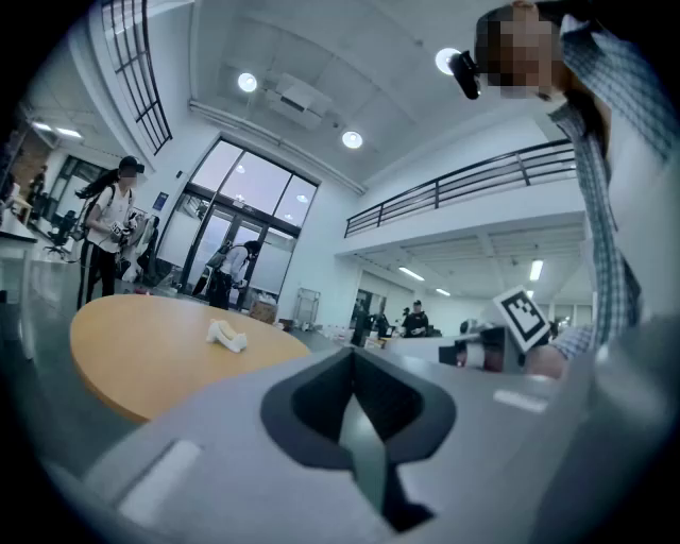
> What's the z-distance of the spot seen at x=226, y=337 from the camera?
46 cm
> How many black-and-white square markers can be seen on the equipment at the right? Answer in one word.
One
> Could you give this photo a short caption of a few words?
Gripper's view of a busy, high-ceilinged workspace
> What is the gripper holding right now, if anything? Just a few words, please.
Nothing, it's empty
